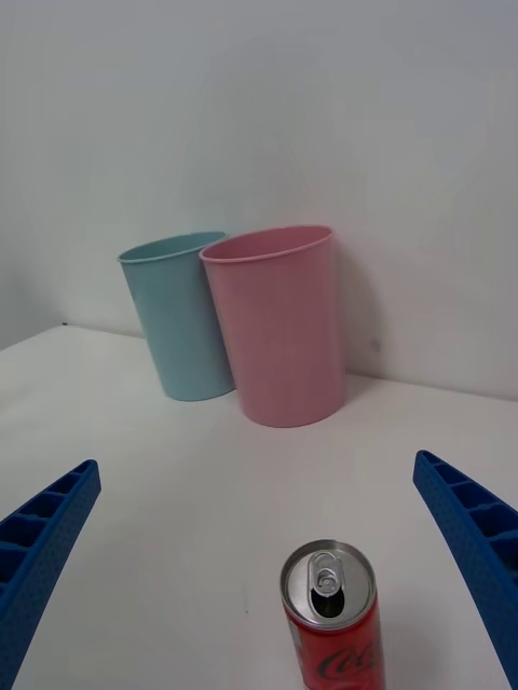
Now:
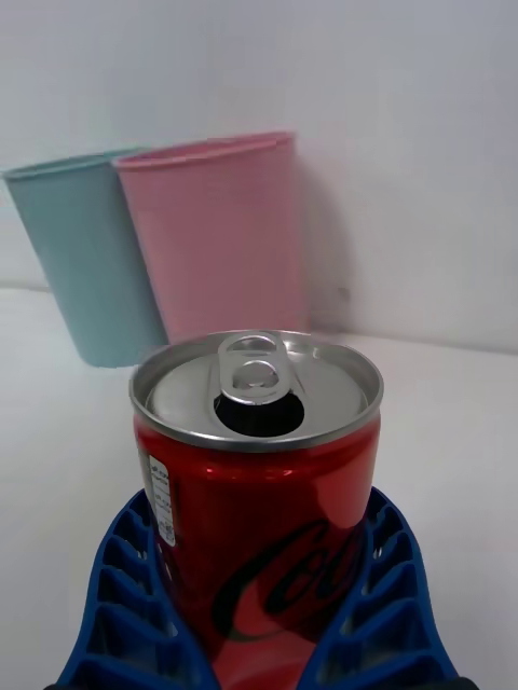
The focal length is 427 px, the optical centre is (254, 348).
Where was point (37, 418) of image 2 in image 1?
[134, 440]
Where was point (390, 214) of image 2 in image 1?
[410, 287]
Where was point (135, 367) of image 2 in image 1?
[207, 402]
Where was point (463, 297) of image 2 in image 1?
[472, 352]
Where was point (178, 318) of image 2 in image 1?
[244, 367]
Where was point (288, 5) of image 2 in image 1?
[329, 140]
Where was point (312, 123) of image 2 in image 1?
[348, 219]
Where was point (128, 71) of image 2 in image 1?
[209, 178]
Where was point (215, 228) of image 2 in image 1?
[273, 304]
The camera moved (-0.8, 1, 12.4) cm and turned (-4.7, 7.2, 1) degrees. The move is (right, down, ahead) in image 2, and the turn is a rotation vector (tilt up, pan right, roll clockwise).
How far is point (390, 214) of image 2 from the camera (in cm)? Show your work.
Same point in image 1: (410, 287)
Lens distortion: small
Corrected for the turn = (410, 287) rotated by (4.7, -7.2, -1) degrees = (352, 251)
Disparity in x = 352 - 390 = -38 px
Pixels from centre = 352 - 254 = 98 px
Depth = (focal length * move right - pixels from centre * move ahead) / disparity = (427 * (-0.8) - 98 * 12.4) / (-38) = (-341.6 - 1215.2) / (-38) = -1556.8 / (-38) = 41.0 cm
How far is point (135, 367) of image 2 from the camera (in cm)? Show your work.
Same point in image 1: (207, 402)
Lens distortion: small
Corrected for the turn = (207, 402) rotated by (4.7, -7.2, -1) degrees = (153, 369)
Disparity in x = 153 - 135 = 18 px
Pixels from centre = 153 - 254 = -101 px
Depth = (focal length * move right - pixels from centre * move ahead) / disparity = (427 * (-0.8) - (-101) * 12.4) / 18 = (-341.6 - (-1252.4)) / 18 = 910.8 / 18 = 50.6 cm
